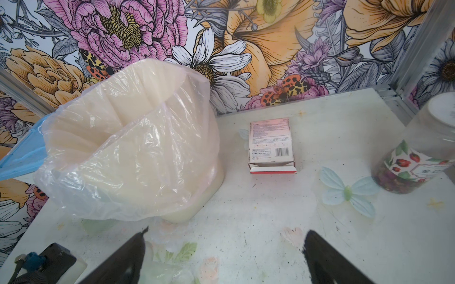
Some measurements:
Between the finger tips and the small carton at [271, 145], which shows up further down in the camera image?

The finger tips are further down in the camera image.

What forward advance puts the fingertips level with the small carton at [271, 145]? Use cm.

About 28.5 cm.

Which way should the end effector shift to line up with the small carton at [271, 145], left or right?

Looks like right.

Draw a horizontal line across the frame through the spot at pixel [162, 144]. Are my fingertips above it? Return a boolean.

False.

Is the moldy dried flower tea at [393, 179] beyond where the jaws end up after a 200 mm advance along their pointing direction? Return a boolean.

false

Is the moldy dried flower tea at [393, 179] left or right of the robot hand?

I'm going with right.

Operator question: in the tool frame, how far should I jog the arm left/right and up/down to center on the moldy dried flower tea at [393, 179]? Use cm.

It's 30.2 cm to the right and 8.5 cm down in the gripper's frame.

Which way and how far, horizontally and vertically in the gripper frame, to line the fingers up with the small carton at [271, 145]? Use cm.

The sideways and vertical offset from the gripper's axis to the small carton at [271, 145] is 11.2 cm to the right and 7.8 cm down.

